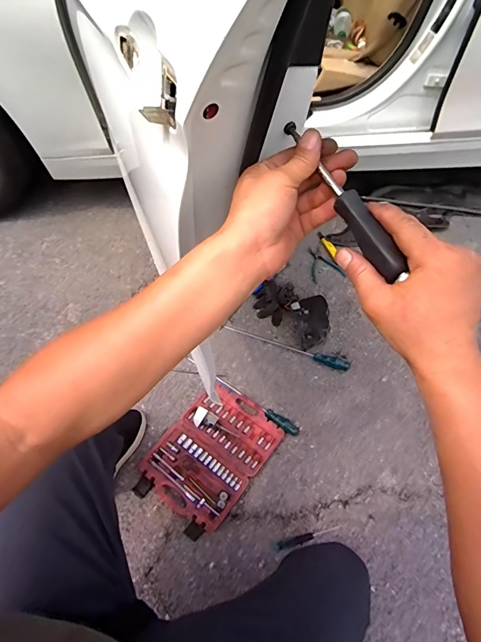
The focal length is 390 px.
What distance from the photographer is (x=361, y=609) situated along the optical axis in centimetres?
69.8

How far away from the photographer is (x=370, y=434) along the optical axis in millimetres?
1074

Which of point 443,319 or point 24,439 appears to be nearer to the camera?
point 443,319

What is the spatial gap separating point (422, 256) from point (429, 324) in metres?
0.051

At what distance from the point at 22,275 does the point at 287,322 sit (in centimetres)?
101.7

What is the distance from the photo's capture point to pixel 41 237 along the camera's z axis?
5.234 ft

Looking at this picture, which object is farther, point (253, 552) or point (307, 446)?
point (307, 446)

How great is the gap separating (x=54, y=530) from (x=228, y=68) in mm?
567

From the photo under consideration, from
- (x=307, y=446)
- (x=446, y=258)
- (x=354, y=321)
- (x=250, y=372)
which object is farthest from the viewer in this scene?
(x=354, y=321)

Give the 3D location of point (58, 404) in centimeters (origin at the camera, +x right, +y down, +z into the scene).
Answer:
(-15.1, 6.9, 32.3)

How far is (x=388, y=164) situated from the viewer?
5.094 ft

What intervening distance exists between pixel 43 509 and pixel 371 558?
2.493ft

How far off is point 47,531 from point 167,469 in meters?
0.495

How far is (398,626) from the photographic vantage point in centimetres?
85.2

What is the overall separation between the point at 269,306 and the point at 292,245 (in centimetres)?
95.8

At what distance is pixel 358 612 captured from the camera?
0.685m

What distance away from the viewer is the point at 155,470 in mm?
986

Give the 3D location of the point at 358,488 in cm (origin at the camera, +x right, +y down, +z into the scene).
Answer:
(30.1, 42.9, 99.8)

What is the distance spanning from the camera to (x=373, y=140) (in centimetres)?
145.3

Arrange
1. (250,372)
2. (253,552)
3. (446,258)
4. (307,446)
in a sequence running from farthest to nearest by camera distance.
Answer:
(250,372) → (307,446) → (253,552) → (446,258)

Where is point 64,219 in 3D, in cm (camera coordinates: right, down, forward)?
(-76.5, -44.2, 169.2)

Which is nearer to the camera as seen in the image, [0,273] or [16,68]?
[16,68]

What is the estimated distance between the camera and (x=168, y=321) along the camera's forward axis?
0.339 m
